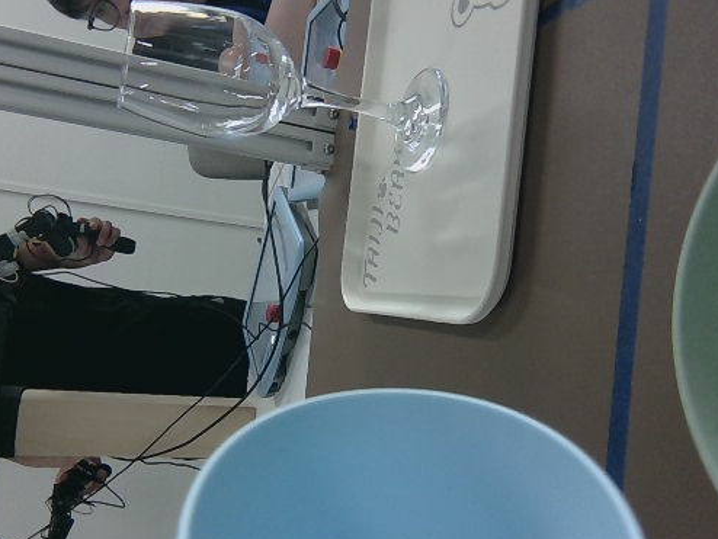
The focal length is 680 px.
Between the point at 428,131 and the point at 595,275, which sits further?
the point at 428,131

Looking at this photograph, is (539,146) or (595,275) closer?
(595,275)

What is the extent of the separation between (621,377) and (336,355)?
1.063ft

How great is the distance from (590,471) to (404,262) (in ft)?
0.988

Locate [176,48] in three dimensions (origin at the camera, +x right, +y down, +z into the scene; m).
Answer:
(-0.104, -0.126, 0.387)

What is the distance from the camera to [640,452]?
25.7 cm

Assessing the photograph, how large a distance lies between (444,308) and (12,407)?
0.944m

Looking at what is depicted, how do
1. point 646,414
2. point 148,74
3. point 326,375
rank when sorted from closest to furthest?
1. point 646,414
2. point 148,74
3. point 326,375

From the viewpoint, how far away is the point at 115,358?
151.0 cm

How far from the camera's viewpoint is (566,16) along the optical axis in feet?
1.094

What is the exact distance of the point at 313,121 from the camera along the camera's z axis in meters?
0.618

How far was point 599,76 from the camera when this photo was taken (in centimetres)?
30.5

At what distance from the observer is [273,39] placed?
40.4cm

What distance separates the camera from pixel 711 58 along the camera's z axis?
250 millimetres

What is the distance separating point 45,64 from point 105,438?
76.3 centimetres

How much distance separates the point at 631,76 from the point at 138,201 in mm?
2293

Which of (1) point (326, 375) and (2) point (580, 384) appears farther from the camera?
(1) point (326, 375)

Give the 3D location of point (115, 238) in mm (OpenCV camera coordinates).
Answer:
(-492, -62, 1357)

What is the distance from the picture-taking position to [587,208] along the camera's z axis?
30.1 cm

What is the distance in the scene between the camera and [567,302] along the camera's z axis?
1.006 feet

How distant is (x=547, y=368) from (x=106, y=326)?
1391 millimetres

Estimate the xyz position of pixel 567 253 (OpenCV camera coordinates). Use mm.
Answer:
(95, -7, 311)

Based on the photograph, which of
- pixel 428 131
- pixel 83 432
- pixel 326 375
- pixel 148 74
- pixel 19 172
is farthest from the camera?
pixel 19 172
